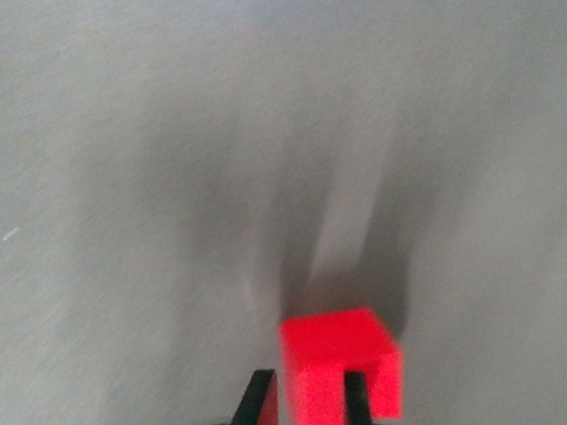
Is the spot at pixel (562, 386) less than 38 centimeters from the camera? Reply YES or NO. YES.
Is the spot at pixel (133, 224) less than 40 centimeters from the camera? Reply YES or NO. YES.
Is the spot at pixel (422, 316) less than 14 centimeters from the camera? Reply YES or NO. NO.
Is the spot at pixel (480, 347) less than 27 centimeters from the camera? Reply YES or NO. YES.
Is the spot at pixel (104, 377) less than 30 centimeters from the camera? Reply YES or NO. YES.
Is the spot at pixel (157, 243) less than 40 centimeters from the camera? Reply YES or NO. YES.
